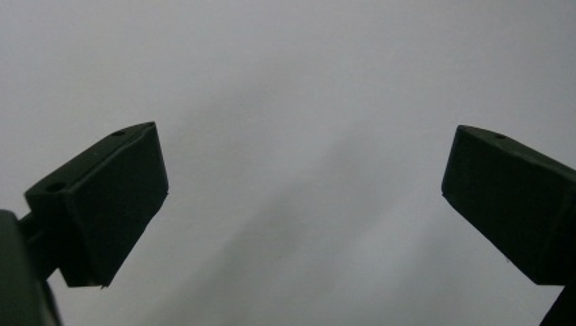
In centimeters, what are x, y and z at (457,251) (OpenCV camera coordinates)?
(8.4, 4.4, 14.5)

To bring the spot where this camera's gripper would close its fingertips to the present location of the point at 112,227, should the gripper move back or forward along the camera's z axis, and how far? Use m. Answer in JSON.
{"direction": "back", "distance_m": 0.041}

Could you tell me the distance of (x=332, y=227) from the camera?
15.1 centimetres

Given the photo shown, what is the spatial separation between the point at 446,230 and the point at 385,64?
0.358ft

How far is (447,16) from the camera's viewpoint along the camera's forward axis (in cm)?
20.8

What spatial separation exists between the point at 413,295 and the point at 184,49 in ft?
0.658

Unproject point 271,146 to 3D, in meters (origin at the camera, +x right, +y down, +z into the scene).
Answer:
(-0.010, -0.010, 0.170)

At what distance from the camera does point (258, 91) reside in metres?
0.185

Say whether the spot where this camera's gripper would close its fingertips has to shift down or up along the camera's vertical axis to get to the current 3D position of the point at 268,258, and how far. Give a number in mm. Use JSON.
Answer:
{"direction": "down", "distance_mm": 52}

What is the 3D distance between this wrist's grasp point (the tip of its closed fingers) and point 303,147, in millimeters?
62

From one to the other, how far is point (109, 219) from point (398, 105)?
0.164 metres

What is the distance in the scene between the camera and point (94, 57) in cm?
19.8

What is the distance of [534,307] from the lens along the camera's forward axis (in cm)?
13.5

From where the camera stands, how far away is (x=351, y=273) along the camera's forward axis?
142 mm

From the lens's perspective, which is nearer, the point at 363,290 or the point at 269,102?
the point at 363,290

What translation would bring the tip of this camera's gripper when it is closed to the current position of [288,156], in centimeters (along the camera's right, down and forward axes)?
(-0.4, 0.1, 6.0)

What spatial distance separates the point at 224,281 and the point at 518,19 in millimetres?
257

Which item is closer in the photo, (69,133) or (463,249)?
(463,249)

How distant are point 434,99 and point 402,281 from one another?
11.0 cm

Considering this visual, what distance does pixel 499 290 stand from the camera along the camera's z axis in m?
0.138

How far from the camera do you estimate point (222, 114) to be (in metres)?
0.179

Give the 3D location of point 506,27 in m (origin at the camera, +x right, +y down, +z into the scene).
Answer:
(0.151, -0.094, 0.203)

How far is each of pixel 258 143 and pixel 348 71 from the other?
0.251 ft

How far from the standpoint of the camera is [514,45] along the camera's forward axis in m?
0.197

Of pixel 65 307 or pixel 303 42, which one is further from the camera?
pixel 303 42
